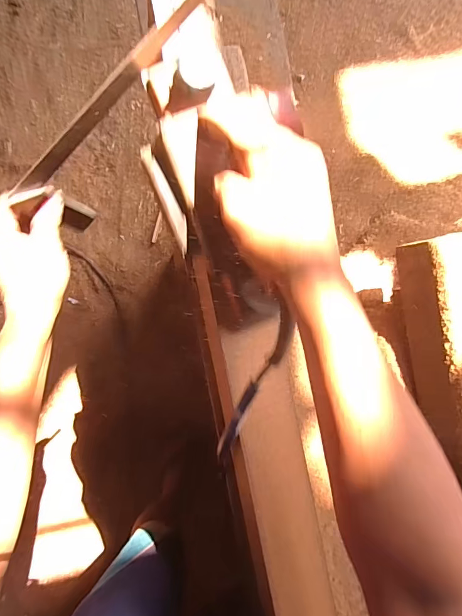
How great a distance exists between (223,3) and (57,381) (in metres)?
1.028

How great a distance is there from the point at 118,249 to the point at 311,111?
2.368 ft

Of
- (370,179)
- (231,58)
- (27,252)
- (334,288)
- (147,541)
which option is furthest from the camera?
(370,179)

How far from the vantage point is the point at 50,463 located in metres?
1.186

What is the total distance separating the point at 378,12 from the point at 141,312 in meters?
1.196

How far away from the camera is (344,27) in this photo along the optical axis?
1.215 m

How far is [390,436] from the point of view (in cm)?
26.1

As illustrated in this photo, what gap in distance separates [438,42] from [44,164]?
4.506ft

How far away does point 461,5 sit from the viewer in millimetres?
1246

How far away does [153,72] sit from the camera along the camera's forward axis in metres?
0.371

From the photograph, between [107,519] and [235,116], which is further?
[107,519]

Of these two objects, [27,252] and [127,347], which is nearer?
[27,252]

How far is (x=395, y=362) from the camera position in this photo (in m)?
0.725

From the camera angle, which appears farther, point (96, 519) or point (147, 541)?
point (96, 519)

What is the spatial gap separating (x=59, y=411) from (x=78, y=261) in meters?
0.460

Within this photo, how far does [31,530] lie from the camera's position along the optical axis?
118.8cm

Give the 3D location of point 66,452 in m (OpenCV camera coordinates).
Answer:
(-0.500, 0.441, 1.188)

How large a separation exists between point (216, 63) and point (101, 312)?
90.7 centimetres

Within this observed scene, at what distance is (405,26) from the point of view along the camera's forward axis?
1230mm

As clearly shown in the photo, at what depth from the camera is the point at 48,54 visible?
1.136 metres

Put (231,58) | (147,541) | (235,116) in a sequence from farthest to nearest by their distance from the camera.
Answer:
(147,541) > (231,58) > (235,116)

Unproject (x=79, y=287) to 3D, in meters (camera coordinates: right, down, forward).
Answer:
(-0.445, -0.060, 1.144)

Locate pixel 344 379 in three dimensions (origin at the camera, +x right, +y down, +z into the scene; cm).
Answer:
(7.7, 4.9, 26.5)
